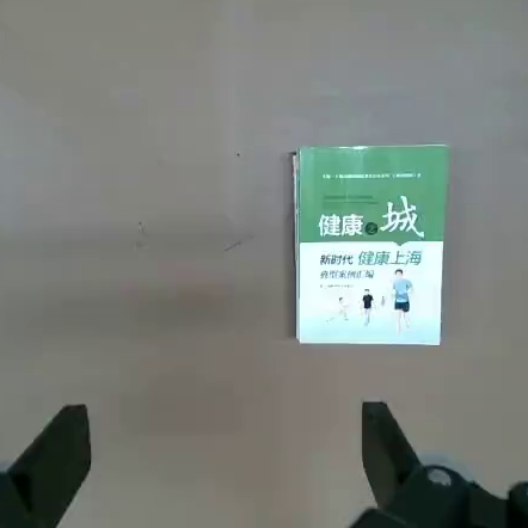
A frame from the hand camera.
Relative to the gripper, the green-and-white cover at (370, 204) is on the right.
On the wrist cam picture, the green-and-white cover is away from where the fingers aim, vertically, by 54mm up.
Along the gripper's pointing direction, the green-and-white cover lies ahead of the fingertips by 402mm.
